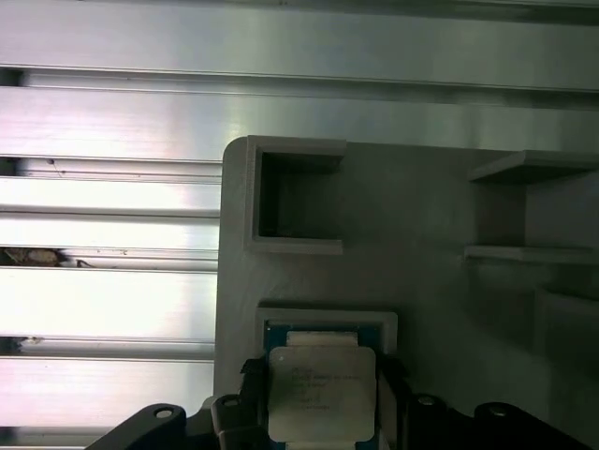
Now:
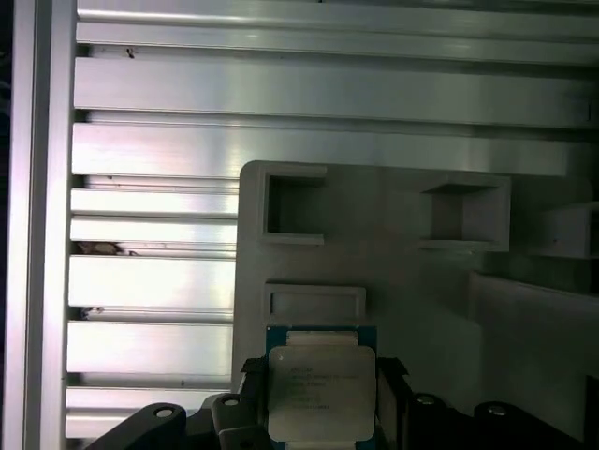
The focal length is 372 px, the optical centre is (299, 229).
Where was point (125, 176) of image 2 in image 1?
[71, 160]
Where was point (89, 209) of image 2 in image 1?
[22, 204]
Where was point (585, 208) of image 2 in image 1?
out of view
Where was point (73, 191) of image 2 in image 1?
[1, 180]
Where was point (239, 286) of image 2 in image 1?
[223, 309]
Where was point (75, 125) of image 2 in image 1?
[1, 89]
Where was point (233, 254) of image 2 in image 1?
[214, 265]
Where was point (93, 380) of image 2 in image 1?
[27, 437]
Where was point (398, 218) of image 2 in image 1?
[439, 217]
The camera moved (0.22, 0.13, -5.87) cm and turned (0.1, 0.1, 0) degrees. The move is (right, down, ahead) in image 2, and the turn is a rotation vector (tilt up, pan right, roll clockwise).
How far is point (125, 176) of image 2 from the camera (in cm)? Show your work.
Same point in image 1: (71, 160)
Lens distortion: small
Without the rotation = (71, 160) rotated by (-0.1, -0.1, 0) degrees = (70, 161)
Parallax in x = 70 − 125 = -55 px
Pixels from centre = 70 − 299 = -229 px
Depth = (focal length × move right − pixels from centre × move ahead) ÷ parallax = (372 × 0.22 − (-229) × (-5.87)) ÷ (-55) = (81.84 − 1344.23) ÷ (-55) = -1262.39 ÷ (-55) = 23.0 cm
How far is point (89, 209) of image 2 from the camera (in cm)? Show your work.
Same point in image 1: (22, 204)
Lens distortion: small
Without the rotation = (22, 204) rotated by (-0.1, -0.1, 0) degrees = (21, 205)
Parallax in x = 21 − 89 = -68 px
Pixels from centre = 21 − 299 = -278 px
Depth = (focal length × move right − pixels from centre × move ahead) ÷ parallax = (372 × 0.22 − (-278) × (-5.87)) ÷ (-68) = (81.84 − 1631.86) ÷ (-68) = -1550.02 ÷ (-68) = 22.8 cm
